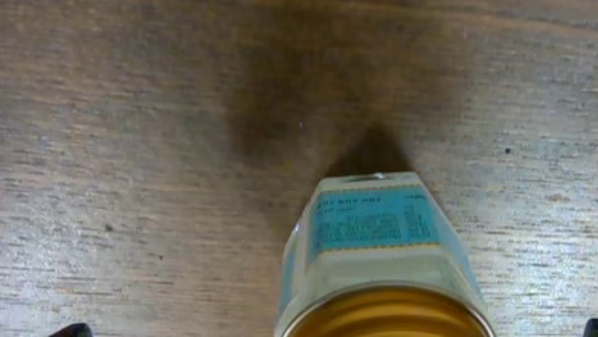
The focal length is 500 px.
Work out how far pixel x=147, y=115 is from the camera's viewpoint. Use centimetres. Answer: Around 11.6 centimeters.
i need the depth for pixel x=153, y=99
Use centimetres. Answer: Around 11.5 centimeters.
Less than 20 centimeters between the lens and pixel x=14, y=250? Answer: Yes.
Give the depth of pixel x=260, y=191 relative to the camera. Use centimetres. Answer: Around 12.4 centimeters.
